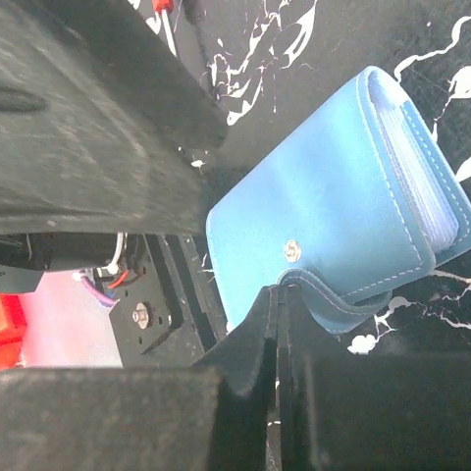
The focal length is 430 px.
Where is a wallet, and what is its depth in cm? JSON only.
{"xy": [346, 215], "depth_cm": 14.2}
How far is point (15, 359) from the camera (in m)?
0.655
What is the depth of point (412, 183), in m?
0.135
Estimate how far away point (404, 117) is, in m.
0.148
